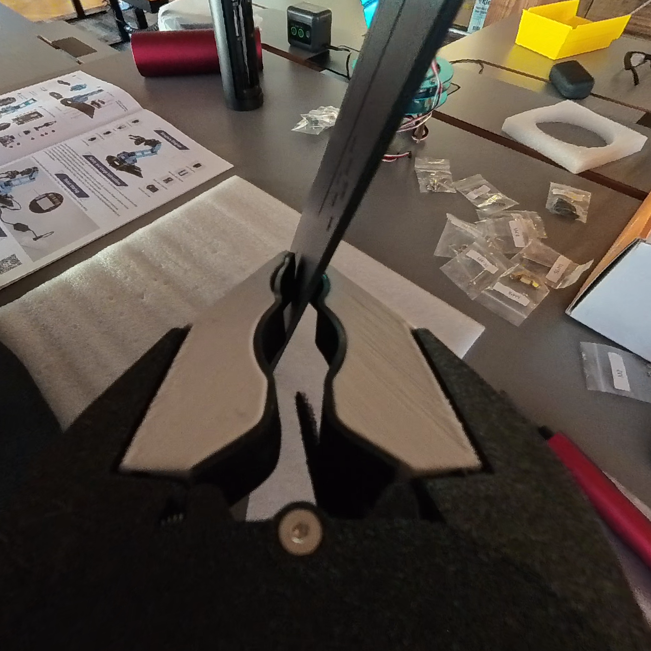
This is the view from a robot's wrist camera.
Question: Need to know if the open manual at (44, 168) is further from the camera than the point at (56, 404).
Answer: Yes.

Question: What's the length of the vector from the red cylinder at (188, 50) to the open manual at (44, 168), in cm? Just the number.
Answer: 29.9

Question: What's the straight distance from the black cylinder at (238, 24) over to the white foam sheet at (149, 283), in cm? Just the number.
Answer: 35.6

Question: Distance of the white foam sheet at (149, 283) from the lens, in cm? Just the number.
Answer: 32.6

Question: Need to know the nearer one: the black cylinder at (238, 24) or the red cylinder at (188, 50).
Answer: black cylinder

